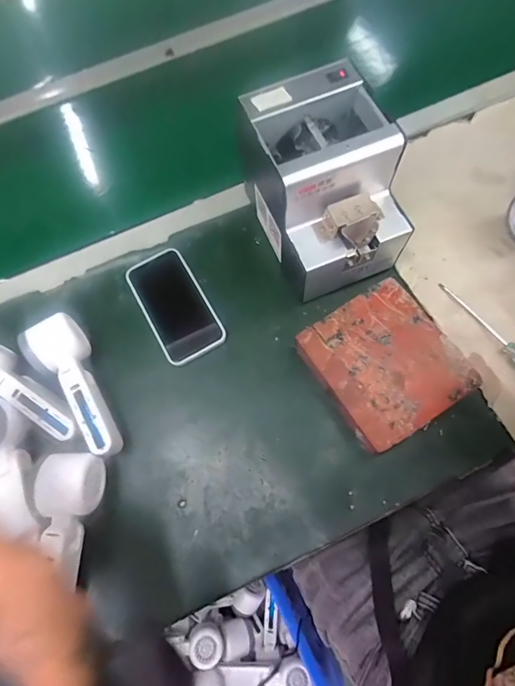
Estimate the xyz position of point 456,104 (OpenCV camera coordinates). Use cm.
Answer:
(28.0, -33.7, 52.4)

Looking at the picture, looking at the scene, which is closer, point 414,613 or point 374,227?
point 374,227

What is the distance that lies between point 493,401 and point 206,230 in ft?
1.263

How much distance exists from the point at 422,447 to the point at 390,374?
8.6cm

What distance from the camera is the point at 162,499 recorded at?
388 mm

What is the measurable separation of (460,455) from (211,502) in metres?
0.259

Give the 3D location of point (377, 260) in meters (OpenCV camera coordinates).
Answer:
(0.135, -0.093, 0.418)

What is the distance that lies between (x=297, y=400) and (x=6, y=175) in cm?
49.8

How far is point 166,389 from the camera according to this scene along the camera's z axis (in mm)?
420

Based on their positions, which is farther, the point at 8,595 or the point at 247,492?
the point at 247,492

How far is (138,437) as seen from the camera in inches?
16.06

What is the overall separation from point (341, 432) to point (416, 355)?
0.112 meters

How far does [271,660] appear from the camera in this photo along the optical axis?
657 mm

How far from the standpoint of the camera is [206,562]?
0.364 m

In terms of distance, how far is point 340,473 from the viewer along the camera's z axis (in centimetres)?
38.2

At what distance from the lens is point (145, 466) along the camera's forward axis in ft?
1.309

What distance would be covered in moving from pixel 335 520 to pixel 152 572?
0.186 m

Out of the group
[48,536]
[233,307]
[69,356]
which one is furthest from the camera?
[233,307]

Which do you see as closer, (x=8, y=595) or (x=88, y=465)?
(x=8, y=595)

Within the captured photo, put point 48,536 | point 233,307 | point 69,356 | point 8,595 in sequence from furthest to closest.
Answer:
1. point 233,307
2. point 69,356
3. point 48,536
4. point 8,595

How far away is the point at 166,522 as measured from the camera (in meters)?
0.381

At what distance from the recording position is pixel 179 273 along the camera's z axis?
1.498ft

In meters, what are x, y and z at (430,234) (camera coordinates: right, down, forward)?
(0.213, -0.134, 0.459)
